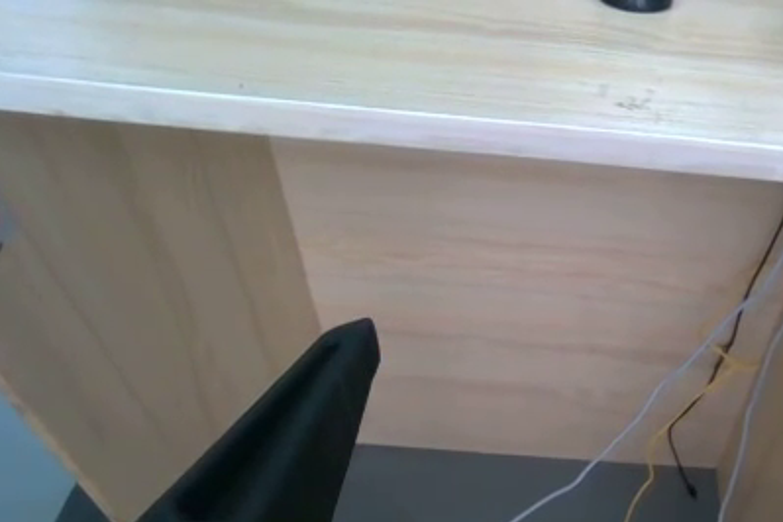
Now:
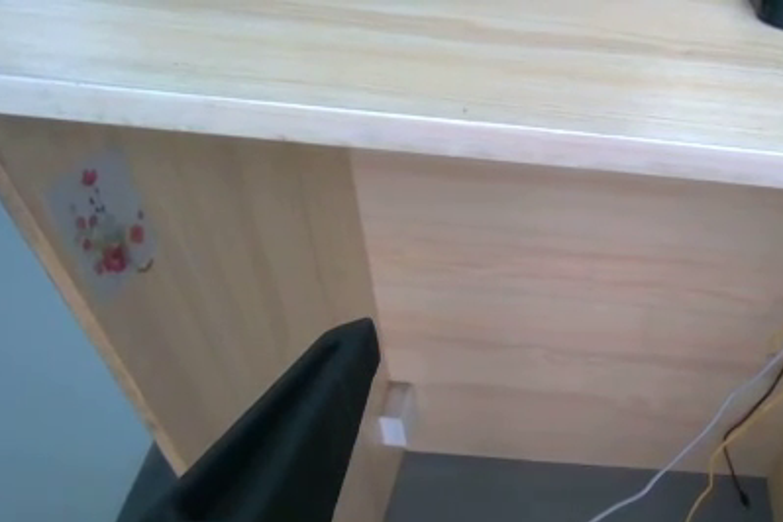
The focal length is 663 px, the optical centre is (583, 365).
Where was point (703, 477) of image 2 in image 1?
[643, 468]
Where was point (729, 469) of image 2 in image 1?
[674, 461]
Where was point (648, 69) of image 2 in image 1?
[456, 46]
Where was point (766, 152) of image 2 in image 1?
[530, 121]
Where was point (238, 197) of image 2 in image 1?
[124, 183]
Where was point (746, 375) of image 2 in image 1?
[684, 365]
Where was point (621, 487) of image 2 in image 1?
[568, 478]
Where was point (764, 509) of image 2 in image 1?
[712, 500]
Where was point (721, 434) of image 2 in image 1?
[661, 425]
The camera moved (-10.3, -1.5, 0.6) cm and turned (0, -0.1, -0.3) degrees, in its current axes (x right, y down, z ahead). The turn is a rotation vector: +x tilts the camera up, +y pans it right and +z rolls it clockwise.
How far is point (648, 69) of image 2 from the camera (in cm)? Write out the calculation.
Same point in image 1: (456, 46)
Lens distortion: small
Corrected for the turn = (456, 46) rotated by (0, 0.1, 0.3) degrees = (459, 45)
Disparity in x = 459 - 648 = -189 px
Pixels from centre = 459 - 583 = -124 px
Depth = (focal length × move right - pixels from centre × move ahead) / disparity = (663 × (-10.3) - (-124) × 0.6) / (-189) = (-6828.9 - (-74.4)) / (-189) = -6754.5 / (-189) = 35.7 cm
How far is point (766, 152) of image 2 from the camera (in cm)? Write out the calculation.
Same point in image 1: (530, 121)
Lens distortion: small
Corrected for the turn = (530, 121) rotated by (0, 0.1, 0.3) degrees = (532, 121)
Disparity in x = 532 - 766 = -234 px
Pixels from centre = 532 - 583 = -51 px
Depth = (focal length × move right - pixels from centre × move ahead) / disparity = (663 × (-10.3) - (-51) × 0.6) / (-234) = (-6828.9 - (-30.6)) / (-234) = -6798.3 / (-234) = 29.1 cm
